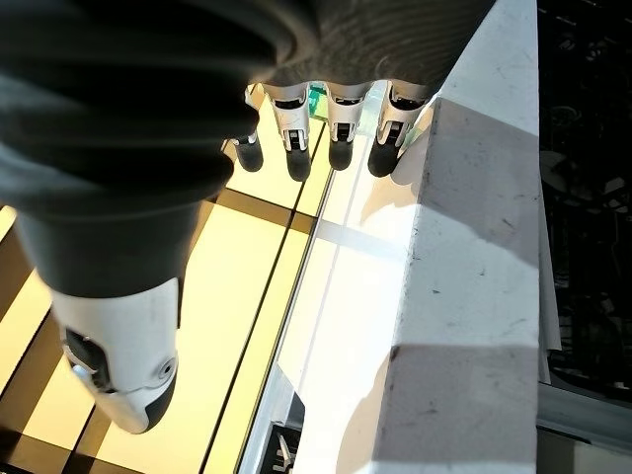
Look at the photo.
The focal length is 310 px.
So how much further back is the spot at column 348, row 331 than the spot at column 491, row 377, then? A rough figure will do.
4 centimeters
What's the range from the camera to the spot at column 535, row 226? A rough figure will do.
10 centimeters
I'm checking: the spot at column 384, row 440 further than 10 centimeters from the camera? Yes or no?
no
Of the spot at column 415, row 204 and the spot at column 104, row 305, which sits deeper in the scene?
the spot at column 415, row 204
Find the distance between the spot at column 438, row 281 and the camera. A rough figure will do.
8 centimeters
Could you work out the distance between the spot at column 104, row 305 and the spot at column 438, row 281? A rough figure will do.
8 centimeters
